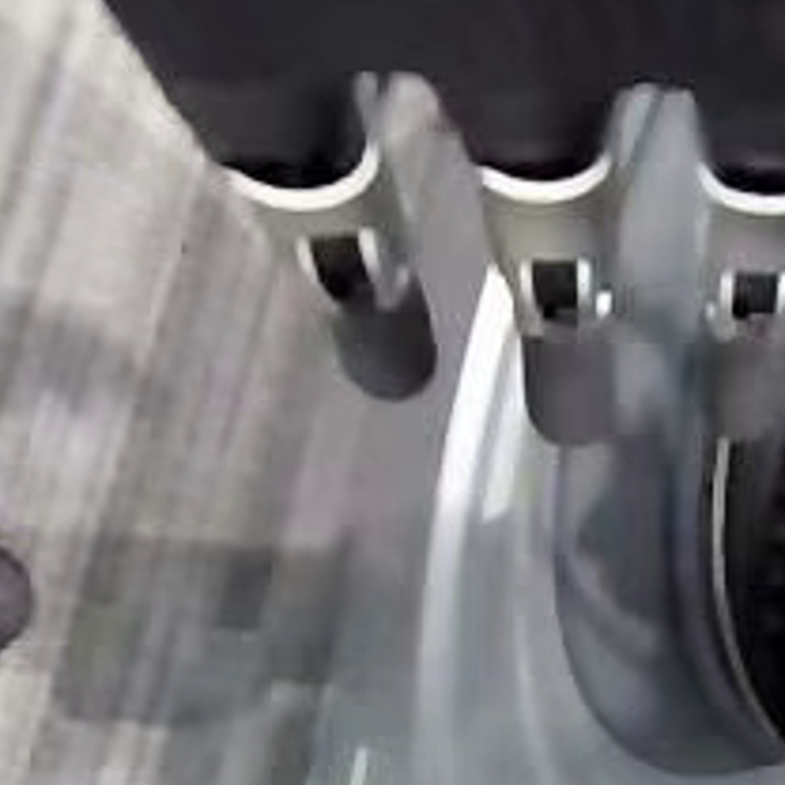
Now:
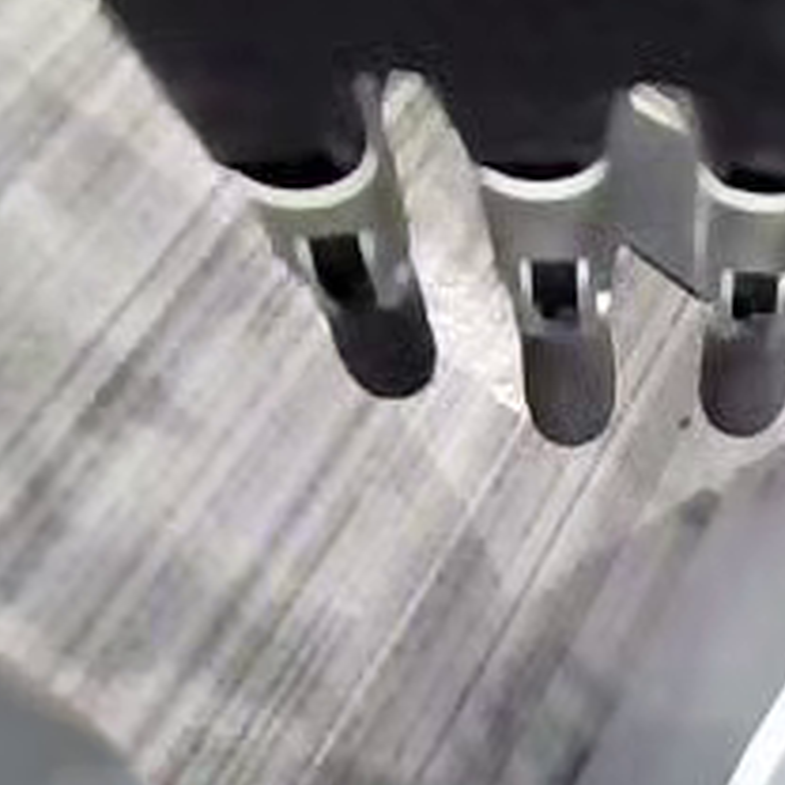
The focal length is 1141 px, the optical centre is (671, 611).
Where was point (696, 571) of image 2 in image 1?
[451, 193]
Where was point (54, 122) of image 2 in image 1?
out of view
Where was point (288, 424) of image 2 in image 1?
out of view
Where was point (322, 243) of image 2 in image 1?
on the gripper
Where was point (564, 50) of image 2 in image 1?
on the gripper
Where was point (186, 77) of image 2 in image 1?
on the gripper
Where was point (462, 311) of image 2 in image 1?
out of view
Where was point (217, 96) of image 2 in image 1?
on the gripper
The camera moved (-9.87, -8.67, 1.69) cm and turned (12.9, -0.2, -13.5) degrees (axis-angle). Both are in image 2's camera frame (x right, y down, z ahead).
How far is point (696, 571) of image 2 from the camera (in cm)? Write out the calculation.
Match in image 1: (451, 193)
Lens distortion: small
Without the rotation = (451, 193) rotated by (-12.9, 0.2, 13.5) degrees = (536, 428)
Parallax in x = 536 - 696 = -160 px
Pixels from centre = 536 - 671 = -135 px
Depth = (focal length × move right - pixels from centre × move ahead) / parallax = (1141 × (-9.87) - (-135) × 1.69) / (-160) = (-11261.67 - (-228.15)) / (-160) = -11033.52 / (-160) = 69.0 cm
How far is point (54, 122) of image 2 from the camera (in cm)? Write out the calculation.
Match in image 1: out of view, so can't triangulate
Estimated depth ≈ 59.1 cm
